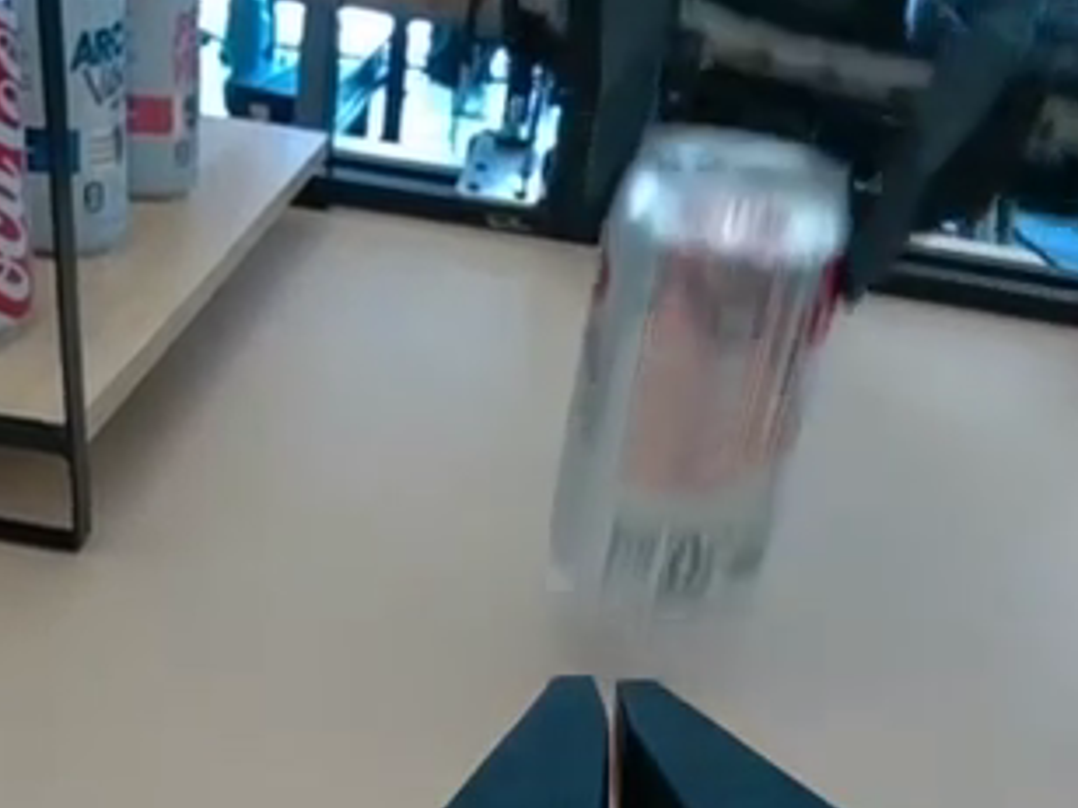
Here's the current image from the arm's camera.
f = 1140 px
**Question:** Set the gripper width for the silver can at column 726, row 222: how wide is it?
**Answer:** 0.054 metres.

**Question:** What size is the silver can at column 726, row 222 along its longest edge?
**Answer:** 0.118 metres.

